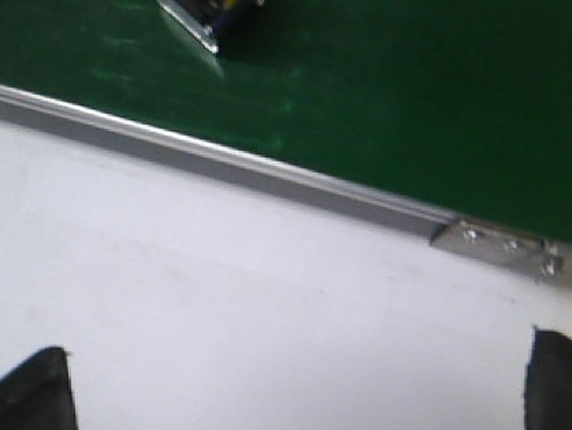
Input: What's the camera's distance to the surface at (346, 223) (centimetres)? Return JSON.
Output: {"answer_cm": 32.6}
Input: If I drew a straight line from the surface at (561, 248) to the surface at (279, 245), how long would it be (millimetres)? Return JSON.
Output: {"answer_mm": 129}
